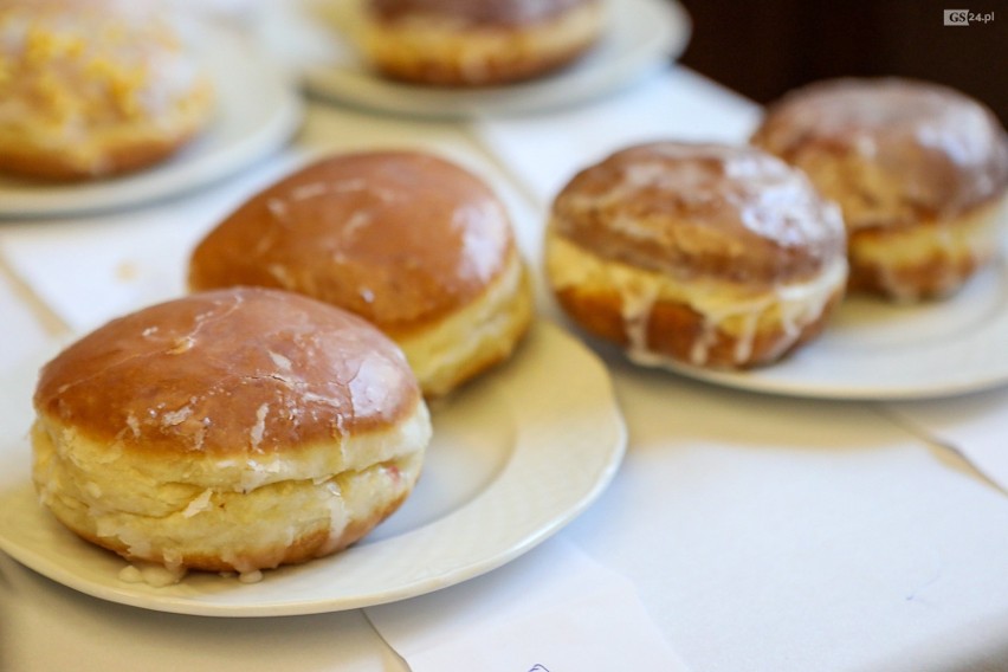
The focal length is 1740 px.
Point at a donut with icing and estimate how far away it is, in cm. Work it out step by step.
Position in the image: (227, 430)
Edges: (32, 440), (430, 422)
Size in pixels = √((430 − 32)² + (440 − 422)²) = 398 px
Real size ≈ 9.3 cm
Distance from the camera = focal length × real size ÷ size in pixels = 1740 × 9.3 ÷ 398 = 40.7 cm
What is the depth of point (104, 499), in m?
0.400
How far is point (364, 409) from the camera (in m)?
0.414
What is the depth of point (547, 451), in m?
0.462
